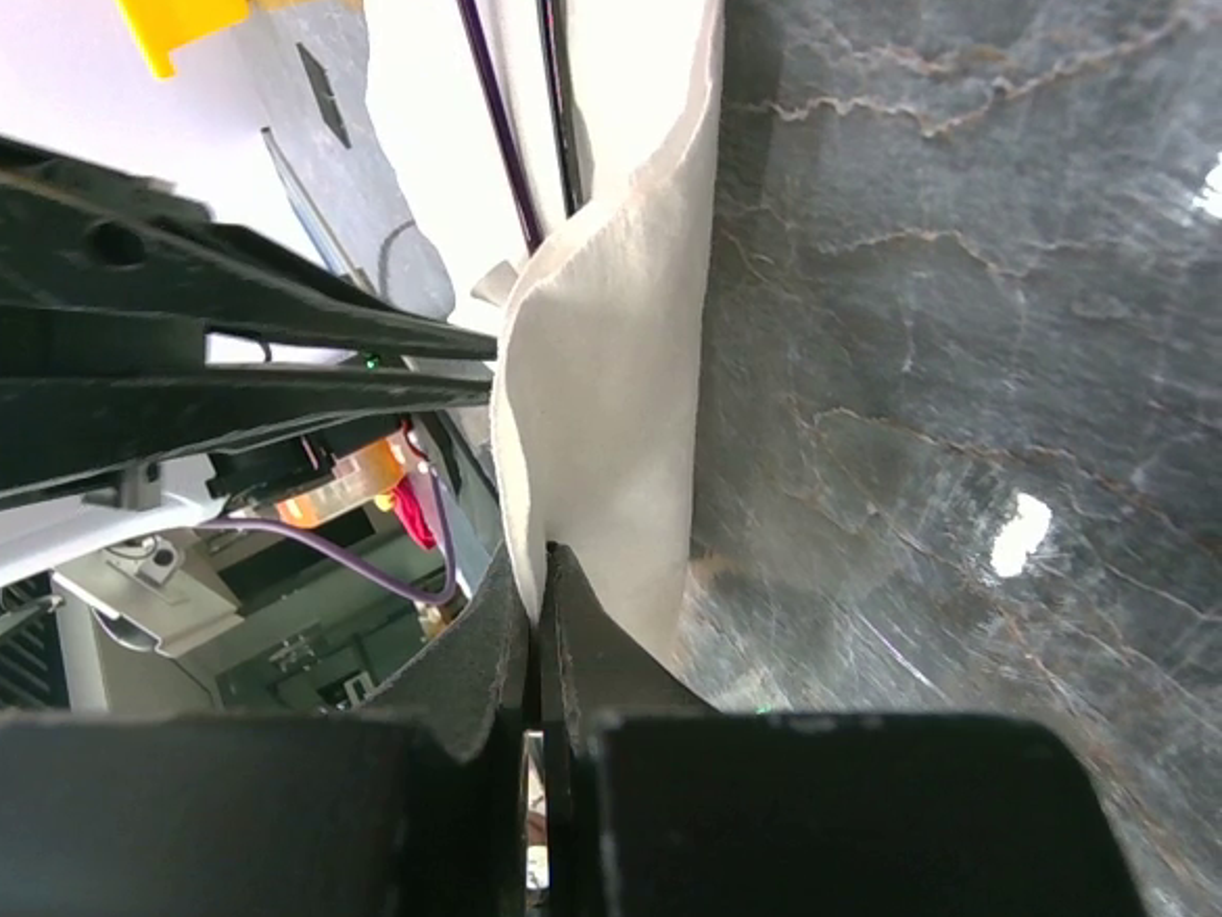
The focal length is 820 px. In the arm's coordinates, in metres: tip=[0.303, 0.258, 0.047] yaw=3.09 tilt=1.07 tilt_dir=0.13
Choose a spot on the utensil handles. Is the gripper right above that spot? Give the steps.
Utensil handles: at (496, 99)
Going straight down, the gripper lands at: (629, 513)
Gap right in the picture ≈ -0.079 m
Gap up in the picture ≈ 0.034 m
Picture right, in the arm's axes = (cos(yaw), sin(yaw)) = (cos(3.09), sin(3.09)) = (-0.999, 0.052)
Picture up, in the arm's axes = (-sin(yaw), cos(yaw)) = (-0.052, -0.999)
Move = gap right · picture right + gap up · picture up = -0.079 · (-0.999, 0.052) + 0.034 · (-0.052, -0.999) = (0.077, -0.038) m
Goal = tip + move = (0.303, 0.258) + (0.077, -0.038) = (0.380, 0.220) m
Length of the move = √(0.077² + (-0.038)²) = 0.086 m
Lined up (within 0.02 m)? 0.086 ≥ 0.02, so no
